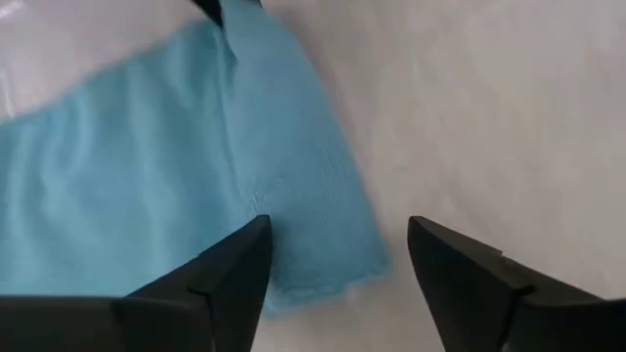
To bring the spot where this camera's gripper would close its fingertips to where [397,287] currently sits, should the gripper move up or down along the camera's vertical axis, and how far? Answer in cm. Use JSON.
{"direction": "down", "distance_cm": 2.2}

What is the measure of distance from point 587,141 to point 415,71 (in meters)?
0.070

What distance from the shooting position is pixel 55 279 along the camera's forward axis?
0.523 feet

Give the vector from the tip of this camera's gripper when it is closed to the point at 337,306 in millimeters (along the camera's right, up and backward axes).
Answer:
(-1, -31, -14)

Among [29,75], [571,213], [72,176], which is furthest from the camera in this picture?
[29,75]

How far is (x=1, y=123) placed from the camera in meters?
0.195

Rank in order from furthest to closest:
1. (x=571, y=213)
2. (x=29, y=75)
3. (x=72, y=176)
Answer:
(x=29, y=75)
(x=72, y=176)
(x=571, y=213)

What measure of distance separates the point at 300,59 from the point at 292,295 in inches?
4.10

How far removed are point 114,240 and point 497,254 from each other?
165 millimetres

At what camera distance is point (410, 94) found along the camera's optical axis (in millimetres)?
137

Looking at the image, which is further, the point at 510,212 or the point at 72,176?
the point at 72,176

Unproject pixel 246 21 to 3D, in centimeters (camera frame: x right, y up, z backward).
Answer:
(-3.3, 7.6, -15.2)

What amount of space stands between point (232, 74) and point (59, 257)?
129mm

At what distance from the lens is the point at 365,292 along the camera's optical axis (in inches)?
4.81

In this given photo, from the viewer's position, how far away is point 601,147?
0.114 m

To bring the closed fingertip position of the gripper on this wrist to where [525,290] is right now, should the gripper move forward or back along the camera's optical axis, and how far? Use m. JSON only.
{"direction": "back", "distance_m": 0.052}

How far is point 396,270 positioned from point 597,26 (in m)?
0.125

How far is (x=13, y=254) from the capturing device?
16.7 centimetres

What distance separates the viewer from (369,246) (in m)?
0.125

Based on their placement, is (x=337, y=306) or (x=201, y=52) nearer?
(x=337, y=306)

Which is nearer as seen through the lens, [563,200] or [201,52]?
[563,200]

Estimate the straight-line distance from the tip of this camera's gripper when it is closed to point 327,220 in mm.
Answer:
21

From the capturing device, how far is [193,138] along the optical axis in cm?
15.6

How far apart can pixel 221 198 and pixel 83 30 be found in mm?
163

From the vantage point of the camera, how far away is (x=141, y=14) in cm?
19.3

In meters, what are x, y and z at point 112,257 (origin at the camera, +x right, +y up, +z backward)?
(-0.100, -0.039, -0.154)

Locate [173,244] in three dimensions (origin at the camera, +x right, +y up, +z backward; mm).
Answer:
(-65, -30, -145)
